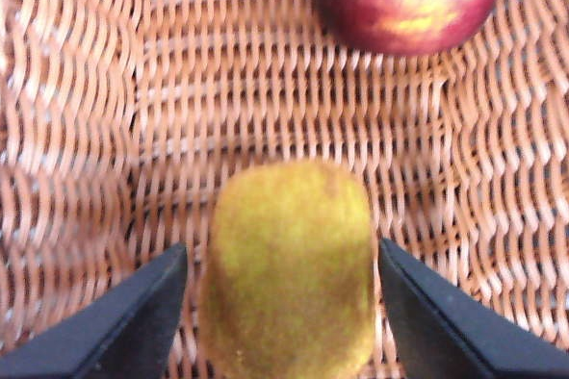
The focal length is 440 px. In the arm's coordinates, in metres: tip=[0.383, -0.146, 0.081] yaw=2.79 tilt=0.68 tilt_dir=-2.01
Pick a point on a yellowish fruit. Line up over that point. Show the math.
Yellowish fruit: at (292, 272)
Where the gripper would land: (288, 253)
Error right in the picture: about 0.001 m
Error up in the picture: about -0.006 m
Picture right, in the arm's axes = (cos(yaw), sin(yaw)) = (cos(2.79), sin(2.79)) = (-0.939, 0.344)
Picture up, in the arm's axes = (-sin(yaw), cos(yaw)) = (-0.344, -0.939)
Move = error right * picture right + error up * picture up = 0.001 * (-0.939, 0.344) + (-0.006) * (-0.344, -0.939) = (0.001, 0.006) m
Goal = tip + move = (0.383, -0.146) + (0.001, 0.006) = (0.384, -0.140) m
Distance to move = sqrt(0.001^2 + 0.006^2) = 0.006 m
Lined up to begin with (within 0.02 m)? 0.006 < 0.02, so yes
